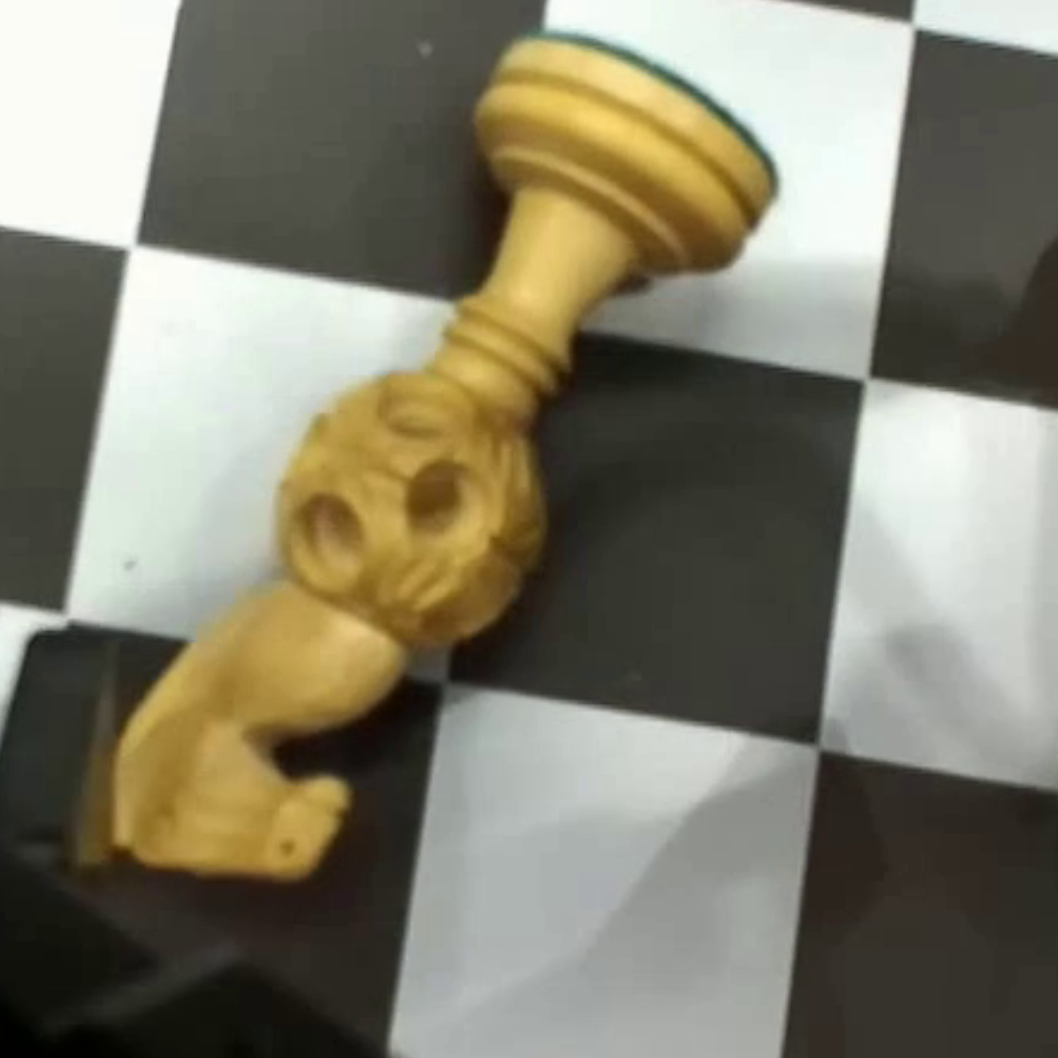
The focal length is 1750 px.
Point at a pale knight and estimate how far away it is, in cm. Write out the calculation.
Location: (414, 512)
Edges: (223, 874), (669, 70)
Apparent size = sqrt((669 - 223)^2 + (874 - 70)^2) = 919 px
Physical size: about 8.4 cm
Distance from the camera = focal length * physical size / apparent size = 1750 * 8.4 / 919 = 16.0 cm
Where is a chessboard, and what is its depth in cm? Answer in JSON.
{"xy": [739, 536], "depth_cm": 18.4}
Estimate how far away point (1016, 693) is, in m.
0.183
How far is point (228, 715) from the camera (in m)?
0.167
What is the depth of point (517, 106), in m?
0.163
